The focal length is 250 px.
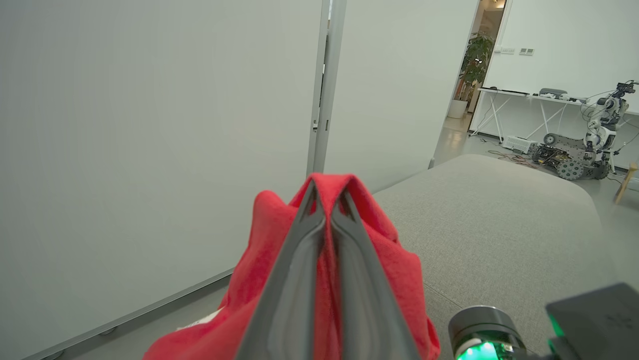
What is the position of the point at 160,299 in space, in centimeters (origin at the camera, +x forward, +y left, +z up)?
(59.0, 39.6, -32.0)

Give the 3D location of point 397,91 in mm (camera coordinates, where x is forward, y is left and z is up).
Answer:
(976, -313, 322)

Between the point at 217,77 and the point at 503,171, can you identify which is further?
the point at 503,171

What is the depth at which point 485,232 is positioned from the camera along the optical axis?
0.51 metres

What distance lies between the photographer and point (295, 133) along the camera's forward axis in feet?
2.31

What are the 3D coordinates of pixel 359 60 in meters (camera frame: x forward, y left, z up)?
(0.771, -0.127, 0.353)

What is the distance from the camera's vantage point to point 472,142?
11.693 feet

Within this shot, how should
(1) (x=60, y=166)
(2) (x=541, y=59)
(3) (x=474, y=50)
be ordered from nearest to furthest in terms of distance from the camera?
(1) (x=60, y=166) < (2) (x=541, y=59) < (3) (x=474, y=50)

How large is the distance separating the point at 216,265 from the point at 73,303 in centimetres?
30.2

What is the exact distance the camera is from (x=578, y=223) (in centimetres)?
59.9

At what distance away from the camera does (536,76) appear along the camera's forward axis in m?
3.06

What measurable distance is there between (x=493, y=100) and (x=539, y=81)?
2.116ft

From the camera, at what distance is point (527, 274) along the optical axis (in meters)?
0.40

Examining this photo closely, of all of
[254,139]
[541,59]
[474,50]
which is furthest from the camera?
[474,50]

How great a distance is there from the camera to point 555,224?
22.42 inches

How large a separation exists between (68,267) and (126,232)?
11.0cm

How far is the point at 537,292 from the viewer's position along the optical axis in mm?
372

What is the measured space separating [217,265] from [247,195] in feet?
0.71

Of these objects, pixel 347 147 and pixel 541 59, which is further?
pixel 541 59

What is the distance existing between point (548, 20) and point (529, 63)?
1.684ft

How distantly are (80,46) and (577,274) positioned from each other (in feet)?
3.00

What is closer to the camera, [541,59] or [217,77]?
[217,77]

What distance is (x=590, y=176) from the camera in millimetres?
2262
